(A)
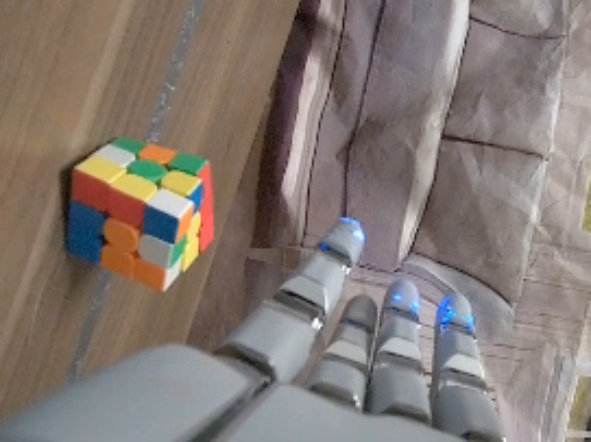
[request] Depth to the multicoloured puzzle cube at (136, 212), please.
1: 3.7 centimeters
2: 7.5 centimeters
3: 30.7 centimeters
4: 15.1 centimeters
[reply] 3
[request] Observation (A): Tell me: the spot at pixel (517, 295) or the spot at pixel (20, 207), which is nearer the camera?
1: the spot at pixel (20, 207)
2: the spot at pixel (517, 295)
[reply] 1
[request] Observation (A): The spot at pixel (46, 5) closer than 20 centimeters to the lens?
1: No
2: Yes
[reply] 1
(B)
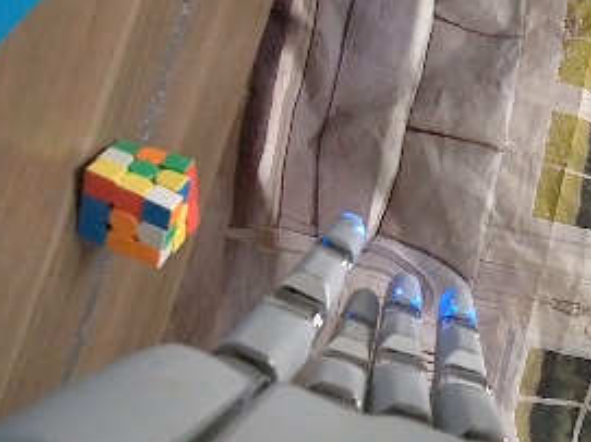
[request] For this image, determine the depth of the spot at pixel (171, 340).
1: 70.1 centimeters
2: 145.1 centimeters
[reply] 1
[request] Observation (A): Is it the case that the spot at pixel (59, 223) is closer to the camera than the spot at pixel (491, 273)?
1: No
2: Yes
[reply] 2
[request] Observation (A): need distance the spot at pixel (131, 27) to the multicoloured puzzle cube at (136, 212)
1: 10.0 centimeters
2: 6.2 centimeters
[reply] 1
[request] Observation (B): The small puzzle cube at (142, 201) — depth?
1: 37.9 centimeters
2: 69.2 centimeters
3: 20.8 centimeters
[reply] 1
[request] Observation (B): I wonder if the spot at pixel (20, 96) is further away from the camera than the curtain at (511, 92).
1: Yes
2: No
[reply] 2
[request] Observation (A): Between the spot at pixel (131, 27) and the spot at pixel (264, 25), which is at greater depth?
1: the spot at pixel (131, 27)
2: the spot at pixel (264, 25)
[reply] 2
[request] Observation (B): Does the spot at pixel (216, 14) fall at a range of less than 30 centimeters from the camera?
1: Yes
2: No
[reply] 2
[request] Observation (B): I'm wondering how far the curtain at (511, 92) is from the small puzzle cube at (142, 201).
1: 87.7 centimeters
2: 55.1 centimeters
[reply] 2
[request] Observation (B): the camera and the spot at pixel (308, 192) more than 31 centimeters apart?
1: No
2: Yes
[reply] 2
